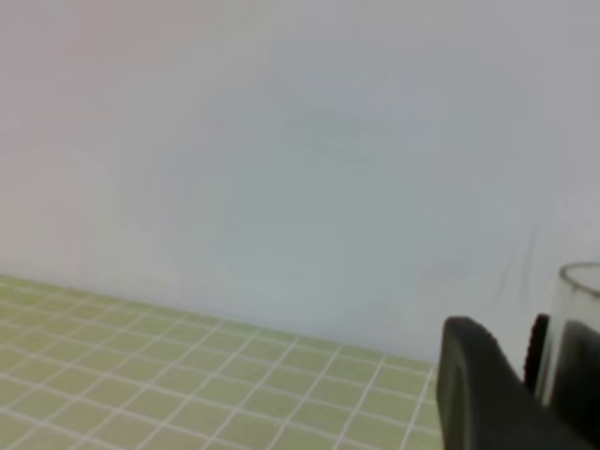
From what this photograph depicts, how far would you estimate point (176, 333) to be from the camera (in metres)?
0.620

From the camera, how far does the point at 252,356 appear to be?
574 millimetres

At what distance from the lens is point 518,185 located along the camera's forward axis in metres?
0.487

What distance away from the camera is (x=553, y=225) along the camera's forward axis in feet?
1.597

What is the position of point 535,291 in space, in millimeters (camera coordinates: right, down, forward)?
(218, 44, 510)

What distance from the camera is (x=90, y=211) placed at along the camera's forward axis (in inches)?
26.97

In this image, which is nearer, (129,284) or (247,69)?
(247,69)

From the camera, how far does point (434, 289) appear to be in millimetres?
547

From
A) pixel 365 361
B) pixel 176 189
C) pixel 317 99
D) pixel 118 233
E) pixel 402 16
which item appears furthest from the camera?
pixel 118 233

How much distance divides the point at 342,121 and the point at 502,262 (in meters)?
0.193

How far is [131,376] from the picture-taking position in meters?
0.542

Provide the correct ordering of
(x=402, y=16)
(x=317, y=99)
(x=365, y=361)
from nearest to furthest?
(x=402, y=16) < (x=317, y=99) < (x=365, y=361)

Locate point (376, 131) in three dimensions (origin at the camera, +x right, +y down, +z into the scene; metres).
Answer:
(0.078, -0.100, 0.519)

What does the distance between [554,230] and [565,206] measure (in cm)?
2.2

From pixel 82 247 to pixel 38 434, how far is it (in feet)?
0.959

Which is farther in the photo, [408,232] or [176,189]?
[176,189]

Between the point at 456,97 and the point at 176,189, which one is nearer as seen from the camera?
the point at 456,97

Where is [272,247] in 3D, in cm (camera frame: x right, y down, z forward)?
(-1.9, 0.7, 60.3)

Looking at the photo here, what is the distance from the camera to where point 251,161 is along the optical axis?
0.579 m

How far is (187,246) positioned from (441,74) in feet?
1.072

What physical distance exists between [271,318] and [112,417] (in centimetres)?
20.7

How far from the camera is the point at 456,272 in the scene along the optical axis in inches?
21.02

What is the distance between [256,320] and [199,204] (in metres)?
0.143
